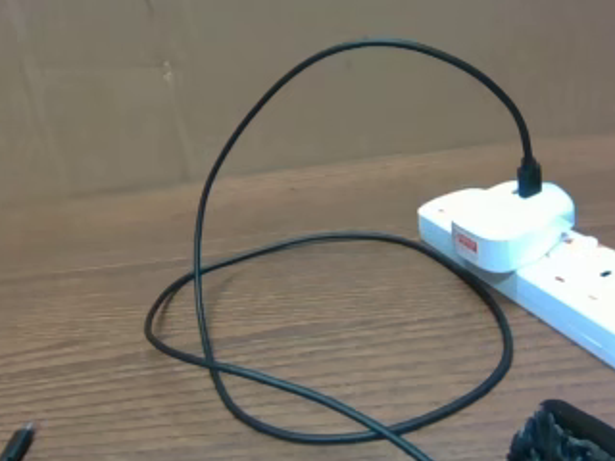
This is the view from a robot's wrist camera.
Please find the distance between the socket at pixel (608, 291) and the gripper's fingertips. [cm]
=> 32.2 cm
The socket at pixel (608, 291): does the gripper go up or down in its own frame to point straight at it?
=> down
